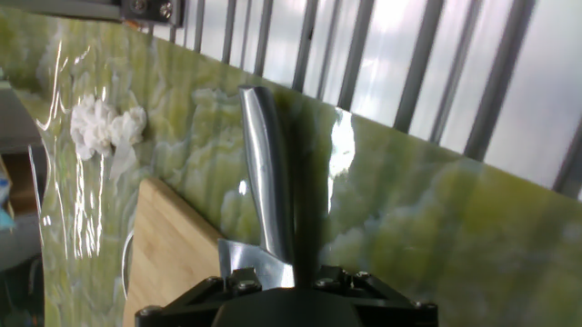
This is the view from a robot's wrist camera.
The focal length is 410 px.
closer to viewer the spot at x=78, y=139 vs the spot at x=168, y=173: the spot at x=168, y=173
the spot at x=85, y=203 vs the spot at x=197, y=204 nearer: the spot at x=197, y=204
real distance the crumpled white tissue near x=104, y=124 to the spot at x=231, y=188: 21.2cm
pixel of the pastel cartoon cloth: can't see any pastel cartoon cloth
